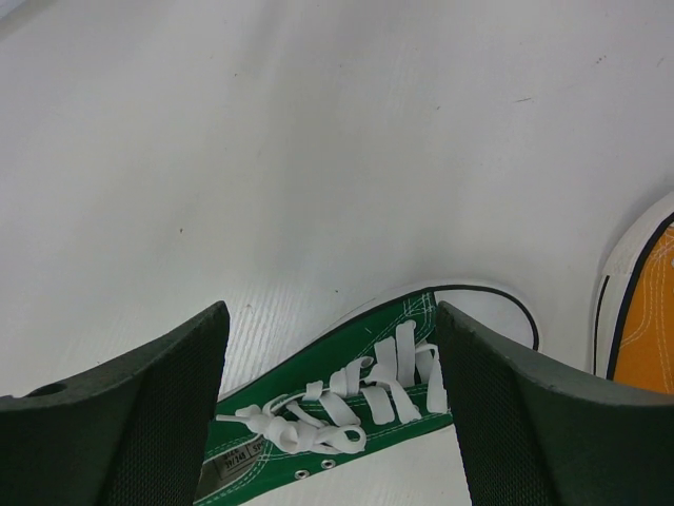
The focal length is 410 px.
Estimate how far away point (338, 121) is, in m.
0.32
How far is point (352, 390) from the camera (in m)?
0.23
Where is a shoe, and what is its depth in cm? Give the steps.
Pixel: (361, 390)
Edges: (332, 326), (378, 449)
Size in the image = sqrt((378 - 332)^2 + (449 - 326)^2) = 131 px
True size: about 7.9 cm
Distance = focal length * true size / size in the image = 410 * 7.9 / 131 = 24.7 cm
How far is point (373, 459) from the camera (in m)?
0.28
